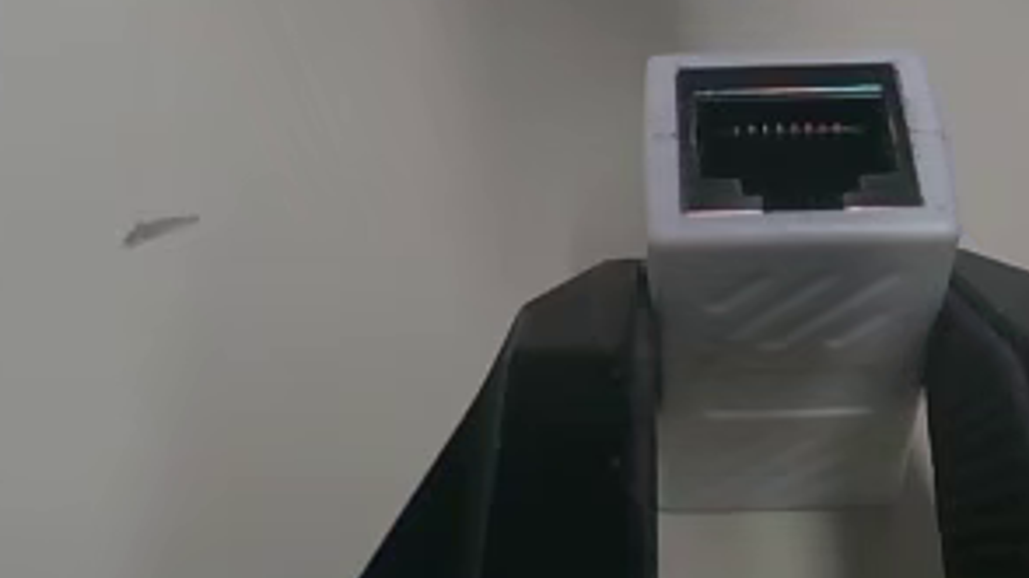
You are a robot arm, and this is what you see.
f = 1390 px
1. Estimate the distance from the camera to the coupler seen at x=799, y=215.
A: 15 in
B: 7 in
C: 3 in
D: 2 in
C
